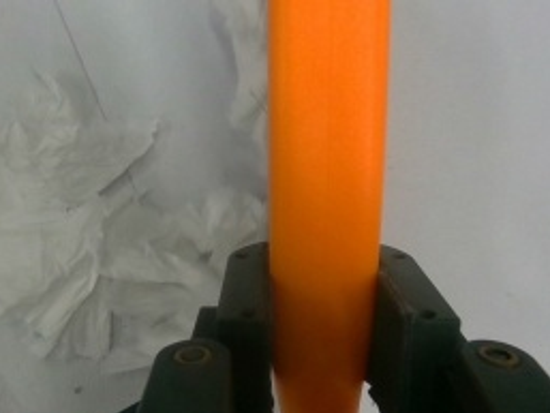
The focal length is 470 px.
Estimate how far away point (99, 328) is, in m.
0.164
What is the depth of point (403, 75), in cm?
16.4
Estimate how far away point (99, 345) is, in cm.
16.4
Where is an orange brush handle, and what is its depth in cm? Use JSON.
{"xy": [328, 33], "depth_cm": 7.8}
